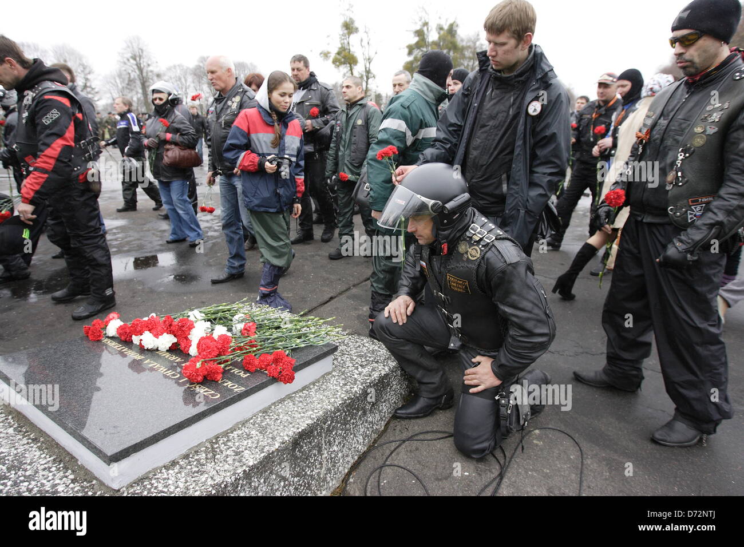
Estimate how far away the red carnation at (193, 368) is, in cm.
216.6
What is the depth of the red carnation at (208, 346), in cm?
228.9
